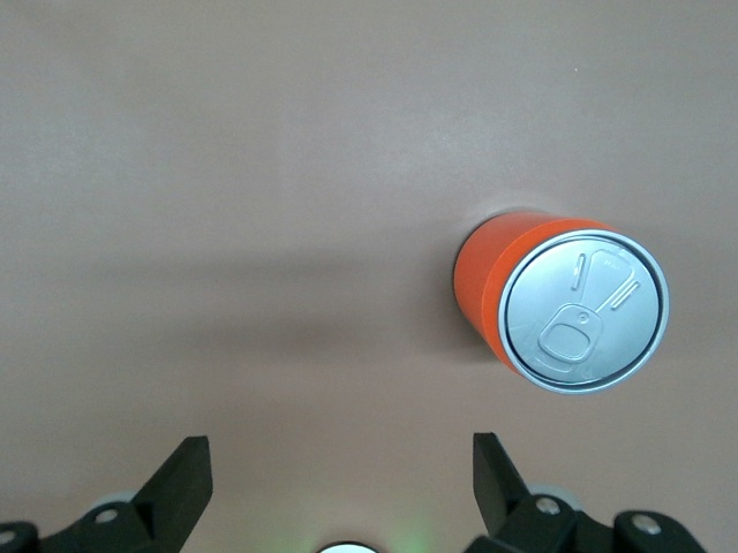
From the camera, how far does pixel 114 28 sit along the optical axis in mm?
575

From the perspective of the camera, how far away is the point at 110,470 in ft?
2.293

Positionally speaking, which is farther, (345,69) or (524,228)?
(345,69)

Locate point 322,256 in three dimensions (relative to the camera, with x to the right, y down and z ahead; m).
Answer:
(-0.069, -0.031, 0.627)

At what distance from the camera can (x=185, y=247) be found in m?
0.628

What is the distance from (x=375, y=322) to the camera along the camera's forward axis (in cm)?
64.3

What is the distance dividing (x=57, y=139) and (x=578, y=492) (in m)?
0.918

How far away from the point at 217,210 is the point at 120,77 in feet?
0.695

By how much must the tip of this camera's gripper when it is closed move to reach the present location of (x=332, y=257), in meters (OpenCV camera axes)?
(-0.044, -0.089, 0.463)

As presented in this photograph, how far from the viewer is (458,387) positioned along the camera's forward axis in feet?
2.163

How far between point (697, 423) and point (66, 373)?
3.120 ft

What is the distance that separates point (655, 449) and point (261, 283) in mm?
641

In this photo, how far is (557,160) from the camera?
594 millimetres

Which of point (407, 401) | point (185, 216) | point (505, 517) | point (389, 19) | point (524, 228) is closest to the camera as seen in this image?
point (505, 517)

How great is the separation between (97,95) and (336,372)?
50.2 cm

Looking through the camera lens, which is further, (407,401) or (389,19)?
(407,401)

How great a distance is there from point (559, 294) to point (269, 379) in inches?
17.02

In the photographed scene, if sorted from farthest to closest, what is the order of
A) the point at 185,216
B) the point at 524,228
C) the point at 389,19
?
1. the point at 185,216
2. the point at 389,19
3. the point at 524,228

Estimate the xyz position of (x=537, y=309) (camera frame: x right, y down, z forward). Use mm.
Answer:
(157, 29, 422)

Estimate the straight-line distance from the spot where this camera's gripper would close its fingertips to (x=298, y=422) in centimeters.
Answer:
54.5

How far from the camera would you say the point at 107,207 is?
0.620 metres

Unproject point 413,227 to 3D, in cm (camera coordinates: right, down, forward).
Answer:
(5.7, -7.0, 61.6)

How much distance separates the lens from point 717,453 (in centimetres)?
66.8

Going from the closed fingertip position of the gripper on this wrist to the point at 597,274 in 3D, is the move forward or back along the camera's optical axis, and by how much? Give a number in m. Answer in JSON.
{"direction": "forward", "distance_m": 0.250}

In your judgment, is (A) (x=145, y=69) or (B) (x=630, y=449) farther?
(B) (x=630, y=449)

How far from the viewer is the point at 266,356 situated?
2.154ft

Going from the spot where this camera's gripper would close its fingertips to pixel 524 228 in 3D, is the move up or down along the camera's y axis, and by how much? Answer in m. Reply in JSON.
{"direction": "up", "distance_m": 0.112}
